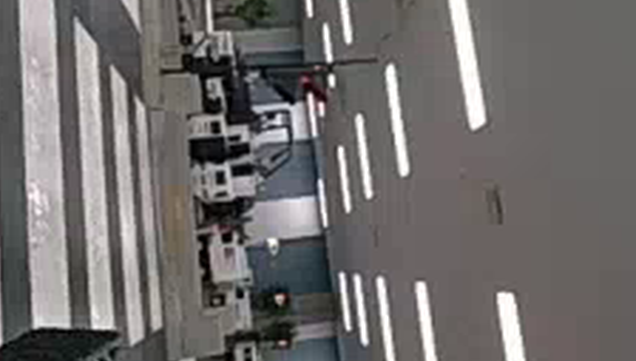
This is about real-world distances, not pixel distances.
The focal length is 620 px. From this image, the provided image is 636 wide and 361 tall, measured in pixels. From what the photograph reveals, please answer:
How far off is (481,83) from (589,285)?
5.643 ft

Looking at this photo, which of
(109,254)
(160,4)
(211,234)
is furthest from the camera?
(211,234)

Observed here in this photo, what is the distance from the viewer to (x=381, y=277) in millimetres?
8685

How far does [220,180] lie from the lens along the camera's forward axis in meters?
9.524

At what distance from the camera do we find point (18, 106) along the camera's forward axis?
2.998 meters

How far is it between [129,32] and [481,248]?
3845mm

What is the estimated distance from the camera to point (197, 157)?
9.400 meters

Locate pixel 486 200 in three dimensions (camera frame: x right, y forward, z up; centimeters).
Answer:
(121.3, 438.4, -14.0)

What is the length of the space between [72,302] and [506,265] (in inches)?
107.40

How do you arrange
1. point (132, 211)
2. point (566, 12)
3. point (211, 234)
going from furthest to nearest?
point (211, 234)
point (132, 211)
point (566, 12)

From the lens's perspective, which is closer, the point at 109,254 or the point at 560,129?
the point at 560,129

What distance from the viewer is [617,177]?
2727 mm

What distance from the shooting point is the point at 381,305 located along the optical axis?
8.918 meters

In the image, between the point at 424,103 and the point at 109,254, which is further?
the point at 424,103

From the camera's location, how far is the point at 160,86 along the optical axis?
21.986 feet

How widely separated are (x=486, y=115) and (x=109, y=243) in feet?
9.243

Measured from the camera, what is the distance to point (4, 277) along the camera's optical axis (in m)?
2.670

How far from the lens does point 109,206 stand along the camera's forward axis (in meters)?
4.584

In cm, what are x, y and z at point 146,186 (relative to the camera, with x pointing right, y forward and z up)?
(-166.8, 610.8, -4.9)

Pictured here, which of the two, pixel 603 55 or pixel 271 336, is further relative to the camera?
pixel 271 336

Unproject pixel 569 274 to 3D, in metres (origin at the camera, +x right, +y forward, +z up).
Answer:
(1.357, 3.287, -0.505)

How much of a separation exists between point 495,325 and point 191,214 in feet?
14.768

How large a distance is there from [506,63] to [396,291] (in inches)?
177.25
